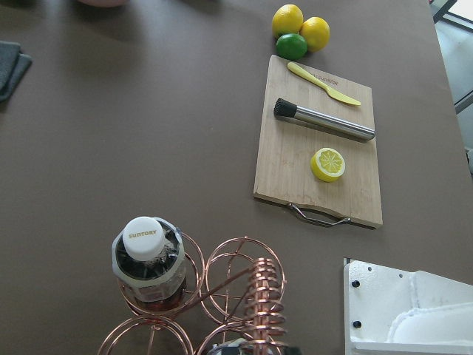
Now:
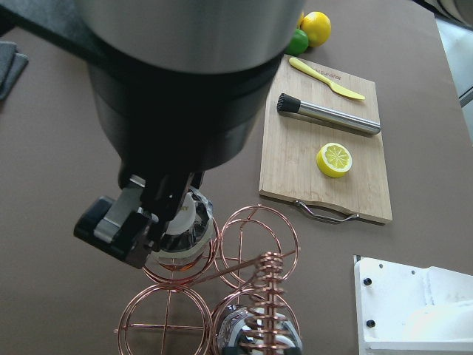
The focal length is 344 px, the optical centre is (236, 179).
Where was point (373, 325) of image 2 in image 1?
[359, 325]
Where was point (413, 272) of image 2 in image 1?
[401, 275]
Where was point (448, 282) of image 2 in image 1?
[434, 286]
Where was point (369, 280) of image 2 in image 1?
[357, 282]
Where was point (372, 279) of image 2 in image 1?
[361, 281]
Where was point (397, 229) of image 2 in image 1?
[387, 233]
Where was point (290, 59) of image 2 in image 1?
[289, 64]
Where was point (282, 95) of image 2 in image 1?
[279, 99]
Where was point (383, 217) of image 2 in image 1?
[374, 222]
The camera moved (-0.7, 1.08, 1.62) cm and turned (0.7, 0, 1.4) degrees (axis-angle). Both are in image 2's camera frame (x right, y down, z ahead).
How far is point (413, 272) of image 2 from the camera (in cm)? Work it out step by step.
Match in image 1: (401, 275)
Lens distortion: small
With the camera's turn undone = (401, 275) rotated by (-0.7, 0, -1.4) degrees = (404, 275)
Shift in x = 404 - 413 = -9 px, too small to triangulate
Estimated depth ≈ 54.9 cm
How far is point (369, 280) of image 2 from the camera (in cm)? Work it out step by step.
Match in image 1: (357, 282)
Lens distortion: small
With the camera's turn undone = (357, 282) rotated by (-0.7, 0, -1.4) degrees = (360, 284)
Shift in x = 360 - 369 = -9 px, too small to triangulate
Estimated depth ≈ 51.6 cm
